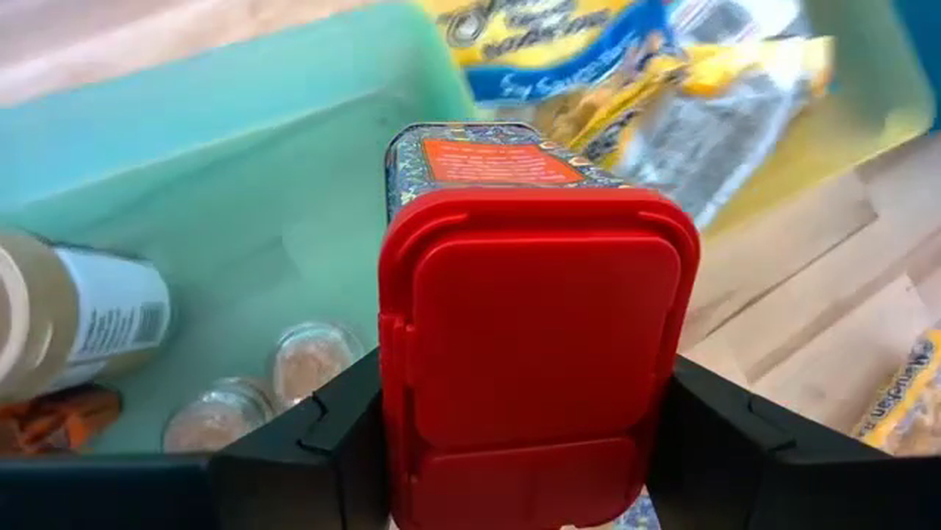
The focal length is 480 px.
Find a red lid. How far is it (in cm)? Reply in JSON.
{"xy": [537, 339], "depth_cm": 6.8}
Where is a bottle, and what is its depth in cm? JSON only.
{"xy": [74, 315], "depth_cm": 15.5}
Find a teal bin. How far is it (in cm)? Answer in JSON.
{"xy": [296, 164], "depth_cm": 25.8}
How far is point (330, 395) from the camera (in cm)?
7.4
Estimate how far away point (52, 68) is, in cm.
23.7
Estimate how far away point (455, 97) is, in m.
0.21
